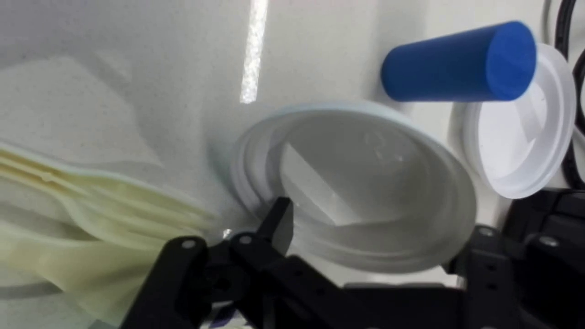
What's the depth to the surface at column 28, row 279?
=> Roughly 12.8 cm
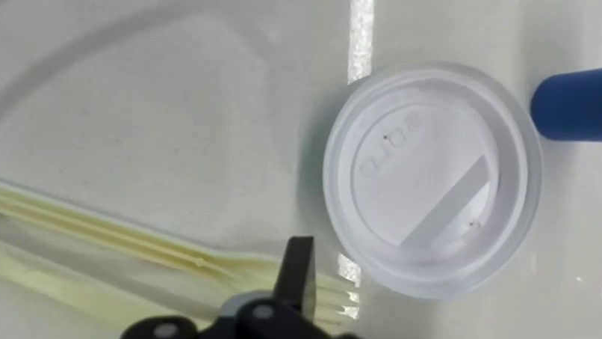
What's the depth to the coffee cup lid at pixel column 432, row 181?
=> Roughly 22.7 cm
